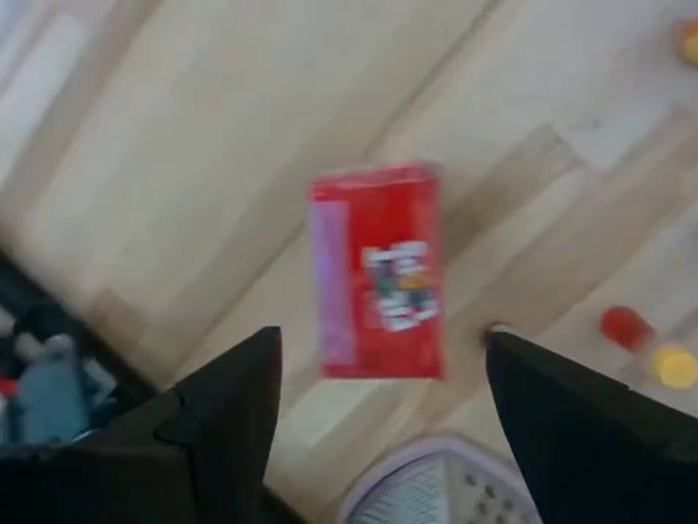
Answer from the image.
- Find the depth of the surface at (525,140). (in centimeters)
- Depth: 24.5 cm.
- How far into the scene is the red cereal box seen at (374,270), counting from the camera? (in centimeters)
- Maybe 14.6 cm.
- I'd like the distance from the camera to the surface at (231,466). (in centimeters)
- It's 7.3 cm away.
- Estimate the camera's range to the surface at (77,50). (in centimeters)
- Close to 27.0 cm.
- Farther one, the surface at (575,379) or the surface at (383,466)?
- The surface at (383,466) is more distant.
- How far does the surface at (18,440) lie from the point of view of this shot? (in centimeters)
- 27.6 cm from the camera.
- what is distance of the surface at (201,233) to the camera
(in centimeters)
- Estimated at 28.2 cm.
